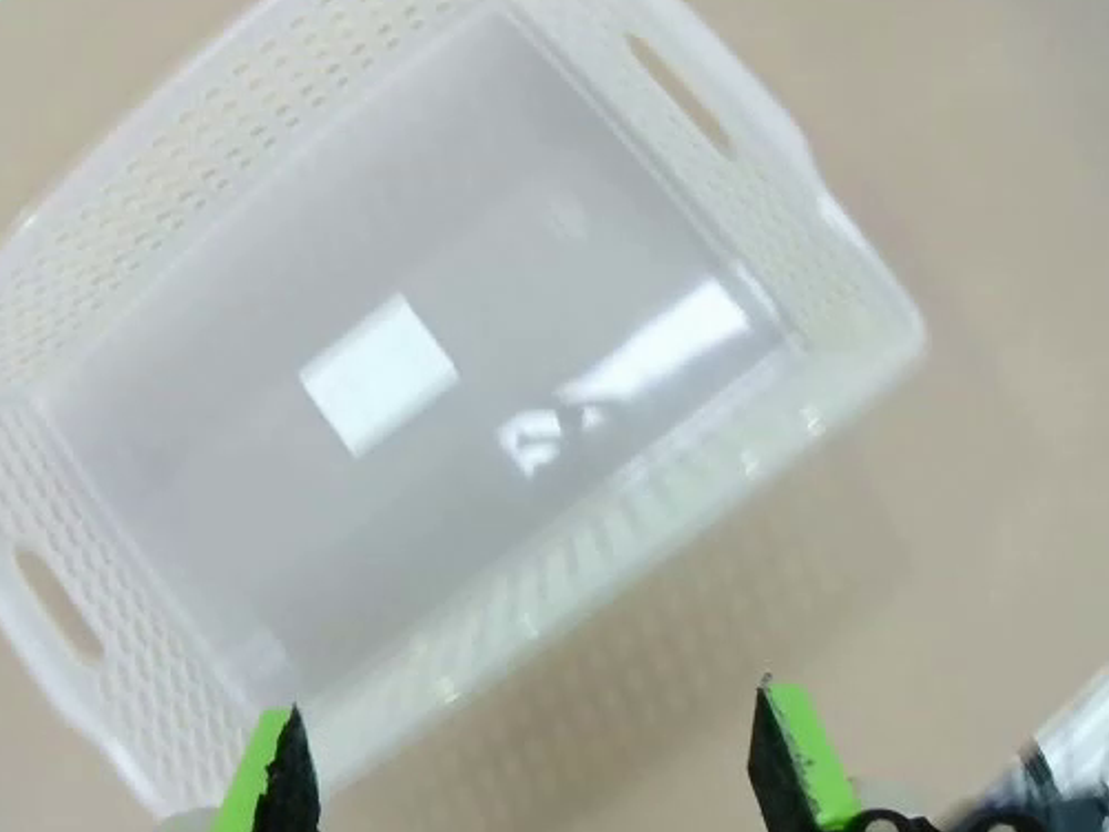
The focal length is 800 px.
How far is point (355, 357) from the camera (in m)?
0.294
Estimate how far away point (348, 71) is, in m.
0.268
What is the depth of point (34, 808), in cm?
32.8
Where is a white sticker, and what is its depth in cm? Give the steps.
Location: (386, 368)
Edges: (324, 417), (431, 335)
Span in pixels = √((431 - 324)² + (417 - 335)²) = 135 px
Real span ≈ 5.1 cm
Depth = focal length · real span / span in pixels = 800 · 5.1 / 135 = 30.2 cm
